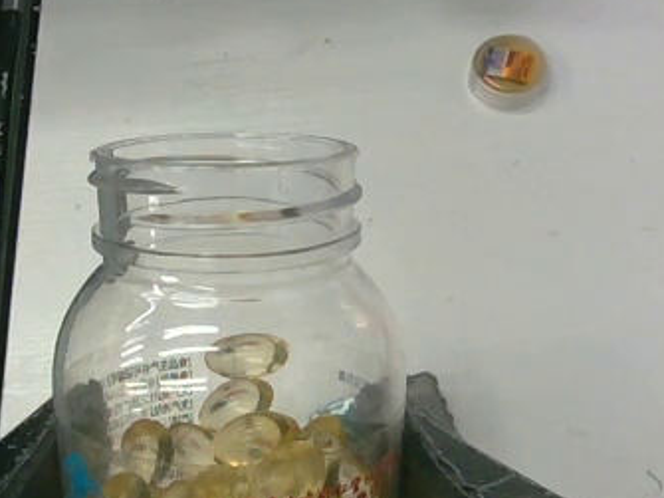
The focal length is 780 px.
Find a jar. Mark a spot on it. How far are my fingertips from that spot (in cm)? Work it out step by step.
Where the fingertips would meet: pixel (236, 395), depth ≈ 14.9 cm
Jar: pixel (230, 373), depth ≈ 9.2 cm
Forward = object depth - fingertip depth = 9.2 - 14.9 = -5.7 cm
Right of the fingertips ≈ 0.0 cm
Down from the fingertips ≈ -0.9 cm
Total distance = √(forward² + right² + down²) = √((-5.7)² + 0.0² + (-0.9)²) = 5.8 cm
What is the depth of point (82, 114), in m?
0.445
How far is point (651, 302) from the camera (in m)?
0.366
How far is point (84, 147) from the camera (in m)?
0.437
